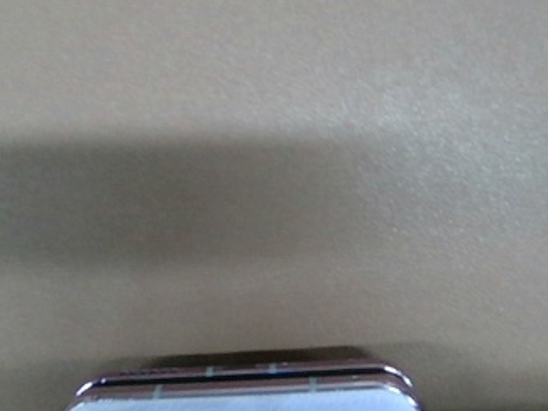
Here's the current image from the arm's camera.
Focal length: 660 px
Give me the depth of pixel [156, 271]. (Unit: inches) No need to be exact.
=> 6 inches.
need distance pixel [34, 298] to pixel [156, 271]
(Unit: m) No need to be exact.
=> 0.03 meters.
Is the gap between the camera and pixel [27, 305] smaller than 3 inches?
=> No.
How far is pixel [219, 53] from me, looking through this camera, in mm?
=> 146 millimeters.
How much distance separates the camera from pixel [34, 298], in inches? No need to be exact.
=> 6 inches.
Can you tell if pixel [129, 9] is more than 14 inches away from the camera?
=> No.
